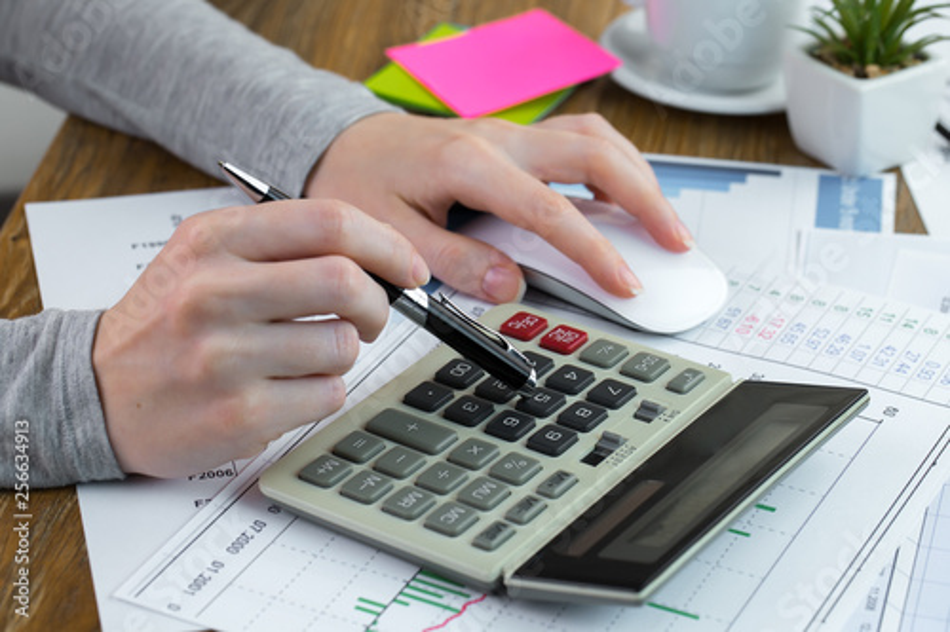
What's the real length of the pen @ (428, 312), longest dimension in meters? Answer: My estimate is 0.129 metres.
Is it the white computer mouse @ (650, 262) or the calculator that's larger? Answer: I'd go with the calculator.
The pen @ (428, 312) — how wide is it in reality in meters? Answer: I'd estimate 0.011 metres.
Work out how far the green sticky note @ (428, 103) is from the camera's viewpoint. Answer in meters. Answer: Maybe 0.810 metres.
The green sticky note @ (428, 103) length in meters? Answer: I make the green sticky note @ (428, 103) about 0.086 metres.
